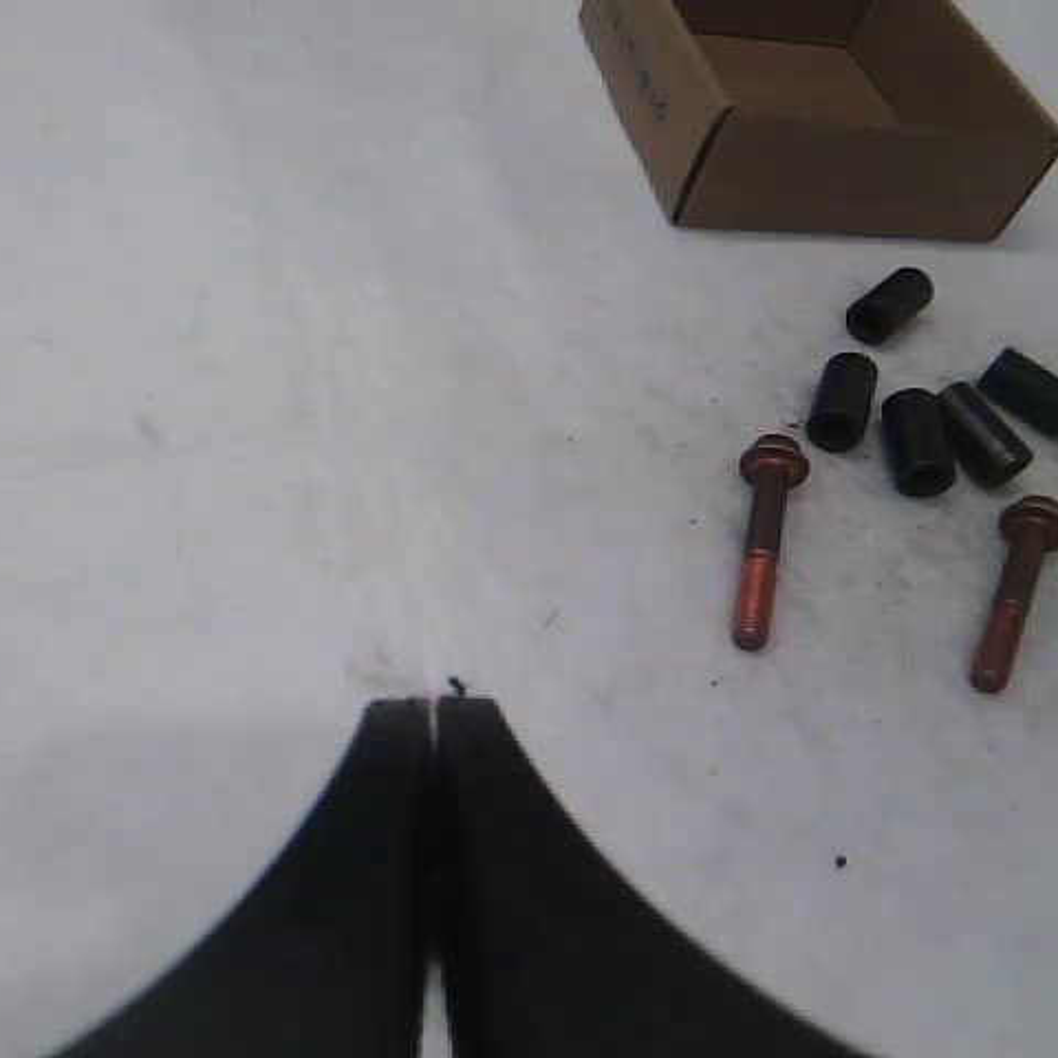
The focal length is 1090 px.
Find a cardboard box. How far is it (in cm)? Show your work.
Pixel: (779, 115)
Opposite edges: (622, 120), (1052, 120)
Apparent span = 1052 - 622 = 430 px
Actual span ≈ 16.4 cm
Depth = focal length · actual span / apparent span = 1090 · 16.4 / 430 = 41.6 cm
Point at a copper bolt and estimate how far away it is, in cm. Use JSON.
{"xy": [772, 463], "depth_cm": 33.5}
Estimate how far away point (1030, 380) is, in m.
0.38
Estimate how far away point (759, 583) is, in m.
0.31
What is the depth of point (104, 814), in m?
0.24
